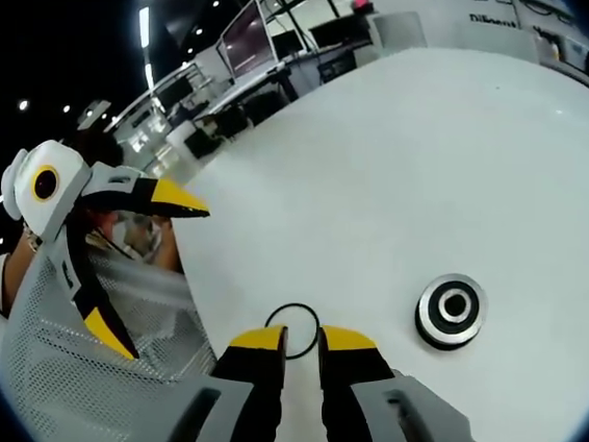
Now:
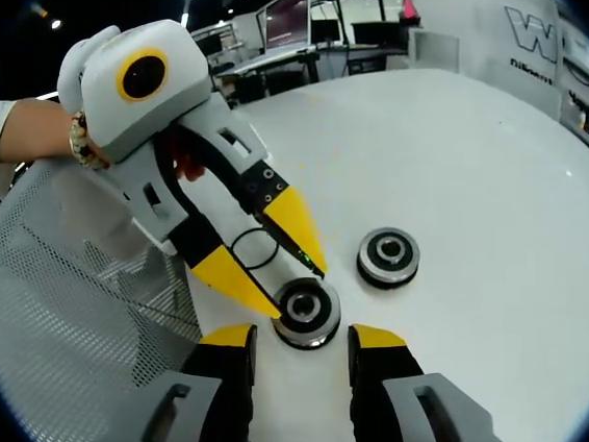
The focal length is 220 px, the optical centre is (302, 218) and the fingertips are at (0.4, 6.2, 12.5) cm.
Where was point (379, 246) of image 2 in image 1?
[441, 305]
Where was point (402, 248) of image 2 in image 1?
[467, 302]
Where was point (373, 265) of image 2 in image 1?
[437, 329]
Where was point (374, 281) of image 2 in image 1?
[440, 346]
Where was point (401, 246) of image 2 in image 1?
[466, 299]
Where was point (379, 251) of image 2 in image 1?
[442, 312]
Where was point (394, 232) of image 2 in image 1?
[455, 281]
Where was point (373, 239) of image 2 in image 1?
[432, 296]
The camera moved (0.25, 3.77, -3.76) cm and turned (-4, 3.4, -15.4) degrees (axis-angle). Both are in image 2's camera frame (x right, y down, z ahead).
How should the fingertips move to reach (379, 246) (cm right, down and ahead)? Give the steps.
Same point in image 1: (441, 305)
Lens distortion: too large to triangulate
Depth by eye ≈ 13.6 cm
Right of the camera ≈ 5.0 cm
Down from the camera ≈ 1.8 cm
Offset = (right, down, depth) - fingertips = (5.0, 1.8, 13.6) - (0.4, 6.2, 12.5) = (4.6, -4.4, 1.1) cm
Between the fingers? no
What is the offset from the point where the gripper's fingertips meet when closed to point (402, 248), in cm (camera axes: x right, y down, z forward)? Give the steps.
Same point in image 1: (467, 302)
Lens distortion: too large to triangulate
Depth by eye ≈ 13.1 cm
Right of the camera ≈ 6.5 cm
Down from the camera ≈ 2.0 cm
Offset = (right, down, depth) - fingertips = (6.5, 2.0, 13.1) - (0.4, 6.2, 12.5) = (6.1, -4.2, 0.6) cm
Between the fingers? no
